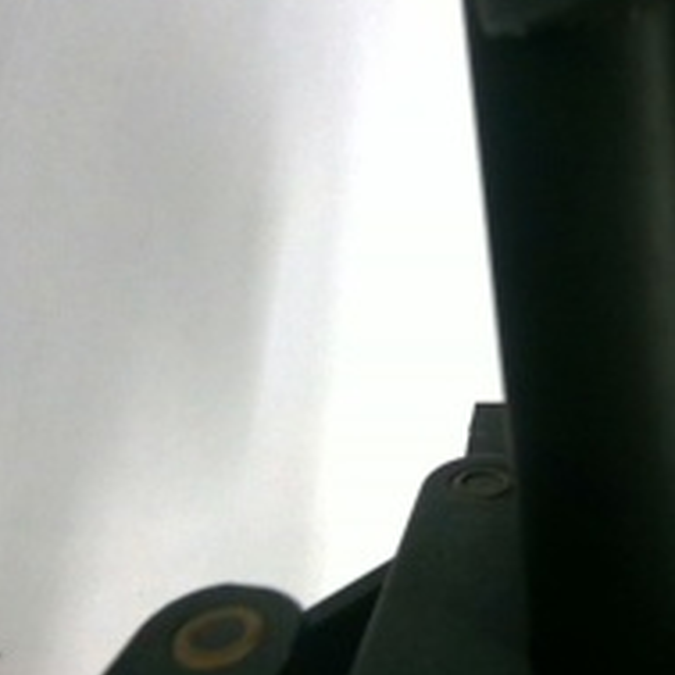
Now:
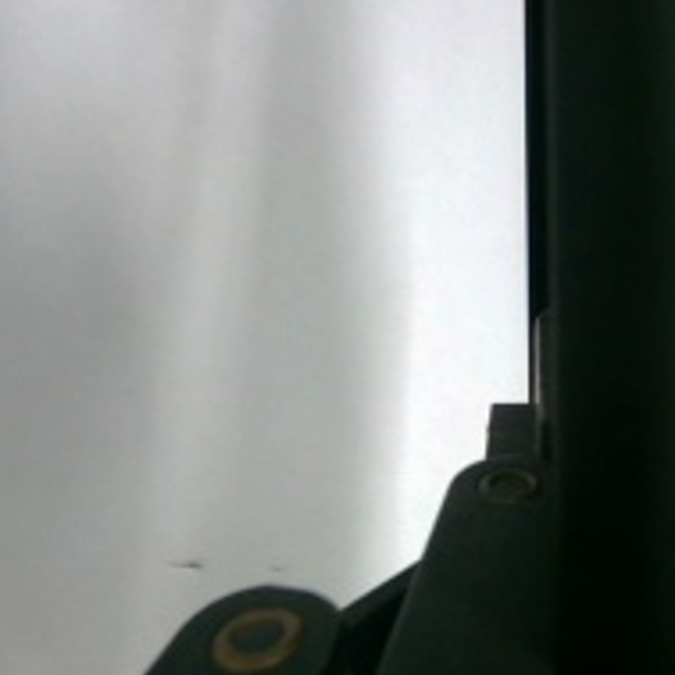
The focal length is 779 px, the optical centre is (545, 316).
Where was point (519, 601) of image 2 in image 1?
on the gripper
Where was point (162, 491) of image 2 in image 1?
out of view
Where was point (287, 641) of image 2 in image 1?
on the gripper
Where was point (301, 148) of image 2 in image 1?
[93, 102]
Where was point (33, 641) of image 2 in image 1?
out of view
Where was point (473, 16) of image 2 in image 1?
out of view
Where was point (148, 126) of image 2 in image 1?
out of view
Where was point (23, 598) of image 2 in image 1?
out of view
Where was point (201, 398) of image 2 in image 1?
out of view
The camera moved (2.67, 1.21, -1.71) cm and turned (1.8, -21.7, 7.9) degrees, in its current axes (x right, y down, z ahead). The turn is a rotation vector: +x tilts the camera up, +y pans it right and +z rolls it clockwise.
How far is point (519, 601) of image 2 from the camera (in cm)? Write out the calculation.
In image 1: it moves with the camera, so can't triangulate
Depth: about 6.0 cm
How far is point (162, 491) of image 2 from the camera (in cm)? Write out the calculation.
In image 1: out of view, so can't triangulate
Depth: about 14.2 cm
